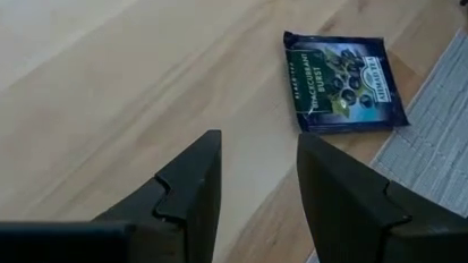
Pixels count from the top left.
For alignment with the dark sachet located at (346, 95), would you move the gripper left or right?
Answer:
right
what is distance of the dark sachet located at (346, 95) to the camera
(in centimetres)
Answer:
22.4 cm
